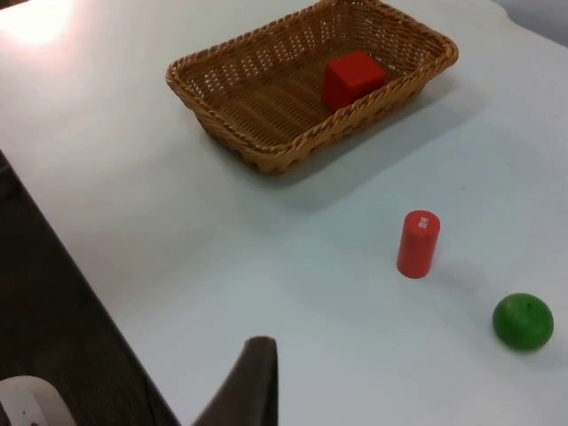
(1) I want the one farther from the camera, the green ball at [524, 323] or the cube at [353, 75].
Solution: The cube.
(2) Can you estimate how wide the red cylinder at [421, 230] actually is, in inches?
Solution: 1.1 in.
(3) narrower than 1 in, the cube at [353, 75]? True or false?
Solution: False.
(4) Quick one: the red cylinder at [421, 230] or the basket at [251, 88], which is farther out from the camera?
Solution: The basket.
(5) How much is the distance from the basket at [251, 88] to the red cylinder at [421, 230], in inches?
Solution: 12.3 in.
